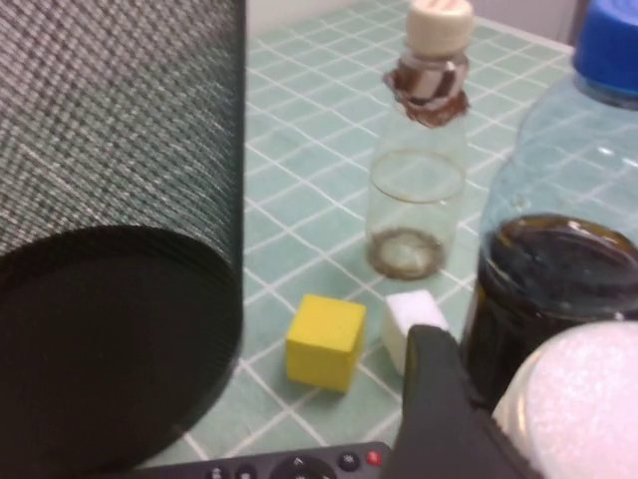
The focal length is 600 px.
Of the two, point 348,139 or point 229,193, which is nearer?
point 229,193

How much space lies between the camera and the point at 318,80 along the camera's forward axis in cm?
62.5

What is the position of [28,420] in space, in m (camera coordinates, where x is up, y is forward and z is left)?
(-0.076, 0.267, 0.126)

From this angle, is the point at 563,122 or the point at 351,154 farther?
the point at 351,154

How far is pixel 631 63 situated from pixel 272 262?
0.282m

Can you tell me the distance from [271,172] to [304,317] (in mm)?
199

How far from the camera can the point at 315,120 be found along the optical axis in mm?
560

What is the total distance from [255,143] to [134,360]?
0.962 feet

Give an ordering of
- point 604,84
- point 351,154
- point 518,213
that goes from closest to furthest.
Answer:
point 604,84
point 518,213
point 351,154

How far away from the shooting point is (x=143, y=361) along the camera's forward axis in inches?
10.98

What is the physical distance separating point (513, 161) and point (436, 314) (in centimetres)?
14.8

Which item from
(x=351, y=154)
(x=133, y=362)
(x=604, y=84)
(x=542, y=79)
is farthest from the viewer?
(x=542, y=79)

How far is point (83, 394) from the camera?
27.2cm

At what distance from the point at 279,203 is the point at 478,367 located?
255 mm

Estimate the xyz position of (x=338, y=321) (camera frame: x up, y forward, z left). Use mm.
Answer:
(-40, 324, -13)

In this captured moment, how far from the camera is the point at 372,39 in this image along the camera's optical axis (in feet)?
2.312

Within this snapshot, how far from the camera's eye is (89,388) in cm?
27.2

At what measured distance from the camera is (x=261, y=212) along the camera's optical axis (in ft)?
1.490

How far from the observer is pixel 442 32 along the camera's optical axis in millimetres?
296

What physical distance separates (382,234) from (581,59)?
0.216m

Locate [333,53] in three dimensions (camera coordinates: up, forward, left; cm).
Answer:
(21.8, 67.7, -2.1)

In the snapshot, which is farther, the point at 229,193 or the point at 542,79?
the point at 542,79

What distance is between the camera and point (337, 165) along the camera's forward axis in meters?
0.501
